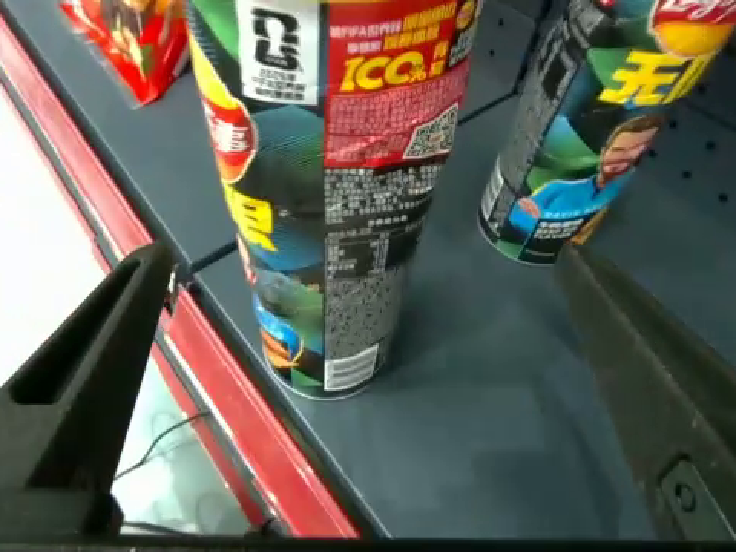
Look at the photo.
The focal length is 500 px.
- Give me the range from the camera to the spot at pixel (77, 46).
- 15.8in.
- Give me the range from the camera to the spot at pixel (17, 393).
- 2.9in.
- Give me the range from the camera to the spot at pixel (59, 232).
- 55.6in.
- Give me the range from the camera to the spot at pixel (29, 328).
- 49.0in.
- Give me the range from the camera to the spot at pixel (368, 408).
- 9.6in.
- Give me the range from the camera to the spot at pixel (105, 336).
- 3.3in.
